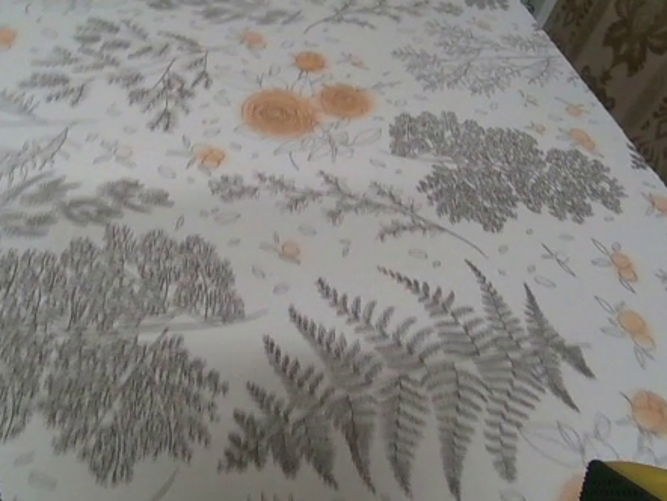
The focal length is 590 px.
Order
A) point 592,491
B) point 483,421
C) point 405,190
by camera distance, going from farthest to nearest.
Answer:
point 405,190, point 483,421, point 592,491

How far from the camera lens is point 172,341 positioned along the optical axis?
216 millimetres

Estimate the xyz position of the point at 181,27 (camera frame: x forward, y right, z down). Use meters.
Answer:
(0.349, -0.091, -0.133)

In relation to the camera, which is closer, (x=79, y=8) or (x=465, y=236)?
(x=465, y=236)

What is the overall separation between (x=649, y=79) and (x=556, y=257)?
0.702 ft

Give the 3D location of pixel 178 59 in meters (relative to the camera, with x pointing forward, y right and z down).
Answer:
(0.328, -0.087, -0.107)

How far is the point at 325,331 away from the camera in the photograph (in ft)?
0.767

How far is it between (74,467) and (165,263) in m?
0.088

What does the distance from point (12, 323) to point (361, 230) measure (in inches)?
5.95

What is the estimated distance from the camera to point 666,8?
1.350 feet

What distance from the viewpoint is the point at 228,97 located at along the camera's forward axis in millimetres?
315

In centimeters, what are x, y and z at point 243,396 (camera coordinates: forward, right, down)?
(20.9, -3.2, 5.2)

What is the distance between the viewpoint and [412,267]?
0.871ft

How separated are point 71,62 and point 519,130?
0.253 m

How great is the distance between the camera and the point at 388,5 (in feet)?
1.367

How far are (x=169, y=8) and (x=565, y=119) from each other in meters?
0.251

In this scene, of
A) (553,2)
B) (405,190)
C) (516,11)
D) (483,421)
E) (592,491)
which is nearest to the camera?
(592,491)

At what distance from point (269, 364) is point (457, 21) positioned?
1.004 feet

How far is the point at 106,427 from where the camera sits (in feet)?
0.622

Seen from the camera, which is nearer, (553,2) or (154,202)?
(154,202)

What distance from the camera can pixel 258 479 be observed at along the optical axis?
0.191 metres

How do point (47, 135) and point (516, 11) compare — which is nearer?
point (47, 135)

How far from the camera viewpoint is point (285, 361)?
0.221 m
